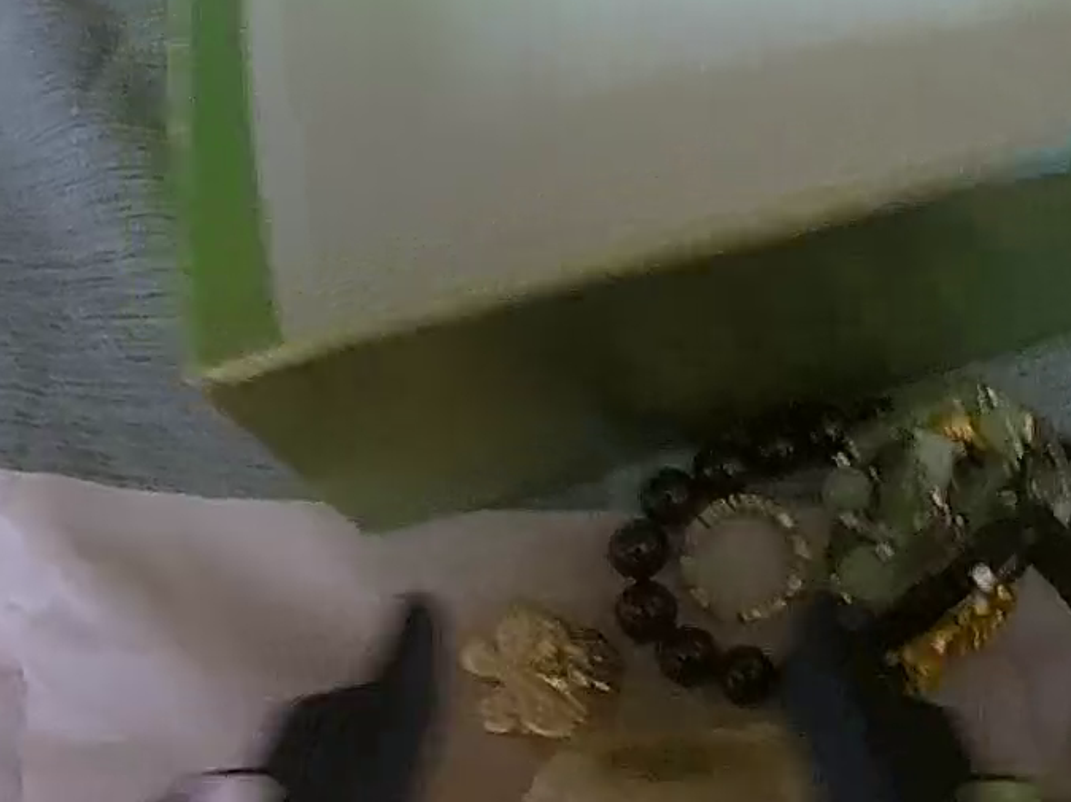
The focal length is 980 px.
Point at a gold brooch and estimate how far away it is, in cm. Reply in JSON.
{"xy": [542, 667], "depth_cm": 14.7}
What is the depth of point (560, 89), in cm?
19.6
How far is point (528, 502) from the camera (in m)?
0.164
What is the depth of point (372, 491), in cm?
14.2
